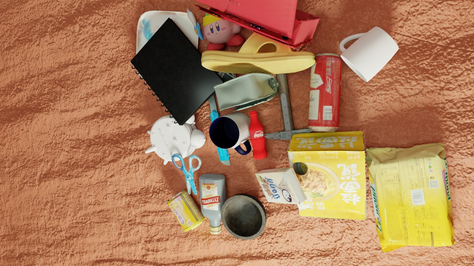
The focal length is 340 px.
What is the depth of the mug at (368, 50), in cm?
72.3
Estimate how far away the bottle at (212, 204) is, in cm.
92.8
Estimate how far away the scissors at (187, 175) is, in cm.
91.5
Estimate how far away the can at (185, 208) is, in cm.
95.1
